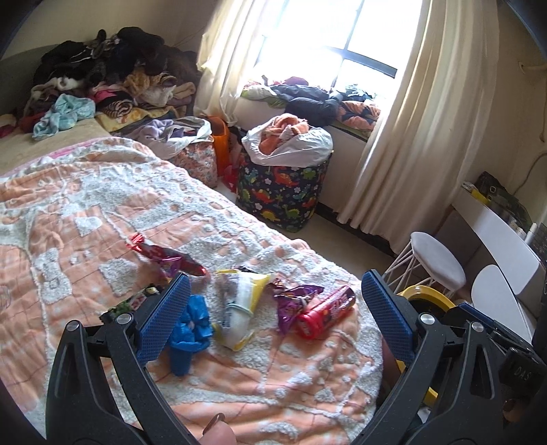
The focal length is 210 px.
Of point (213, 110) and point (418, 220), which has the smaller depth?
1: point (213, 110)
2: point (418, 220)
2
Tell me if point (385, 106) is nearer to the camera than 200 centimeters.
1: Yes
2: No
1
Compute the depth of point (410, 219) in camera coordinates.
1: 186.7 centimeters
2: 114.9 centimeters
2
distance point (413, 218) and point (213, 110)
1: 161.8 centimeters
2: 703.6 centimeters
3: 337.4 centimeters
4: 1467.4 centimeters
1
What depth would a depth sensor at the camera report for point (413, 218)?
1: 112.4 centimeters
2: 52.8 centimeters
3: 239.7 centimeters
1
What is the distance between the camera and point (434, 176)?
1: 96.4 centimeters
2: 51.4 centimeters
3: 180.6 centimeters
1
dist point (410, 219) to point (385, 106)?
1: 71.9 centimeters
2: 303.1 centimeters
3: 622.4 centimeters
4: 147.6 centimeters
1
